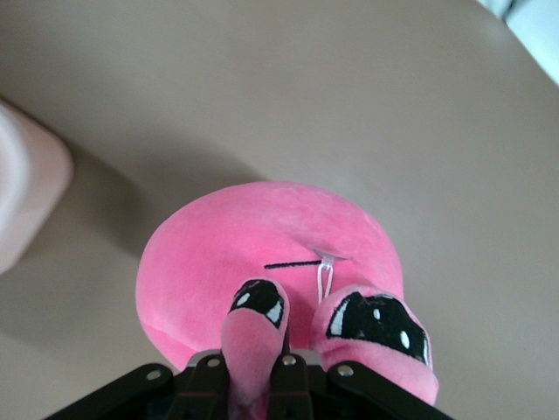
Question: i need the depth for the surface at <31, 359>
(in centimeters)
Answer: 44.1 cm

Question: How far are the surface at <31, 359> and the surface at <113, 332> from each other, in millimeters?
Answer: 109 mm

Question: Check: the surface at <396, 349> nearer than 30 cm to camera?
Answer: yep

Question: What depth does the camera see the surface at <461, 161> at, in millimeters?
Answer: 478 mm

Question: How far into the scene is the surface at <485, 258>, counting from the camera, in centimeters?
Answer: 50.2 cm

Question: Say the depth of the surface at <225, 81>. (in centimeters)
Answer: 42.5 cm

